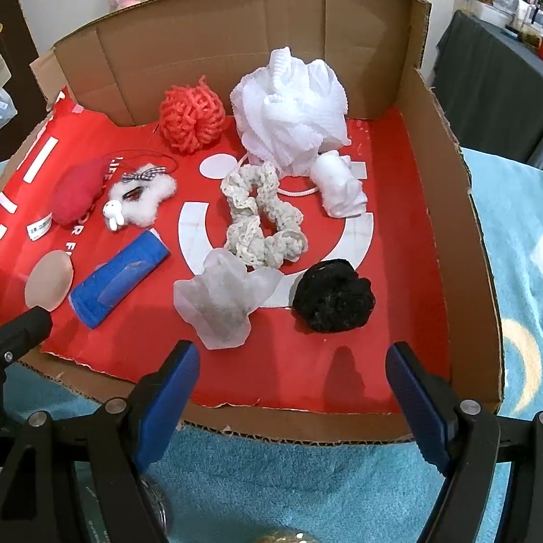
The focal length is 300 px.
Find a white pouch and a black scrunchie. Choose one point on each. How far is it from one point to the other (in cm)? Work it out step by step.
White pouch: pixel (223, 297), depth ~ 15.5 cm
Black scrunchie: pixel (334, 297), depth ~ 14.0 cm
Offset across the image ~ 5.6 cm
Depth offset = 15.5 - 14.0 = 1.5 cm
Distance = sqrt(offset across the image**2 + depth offset**2) = sqrt(5.6**2 + 1.5**2) = 5.8 cm
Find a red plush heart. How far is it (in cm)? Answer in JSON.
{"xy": [76, 196], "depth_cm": 19.6}
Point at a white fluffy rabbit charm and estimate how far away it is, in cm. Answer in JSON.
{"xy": [139, 198], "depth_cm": 19.9}
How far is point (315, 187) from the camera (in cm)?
21.4
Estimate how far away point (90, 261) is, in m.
0.192
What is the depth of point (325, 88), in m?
0.189
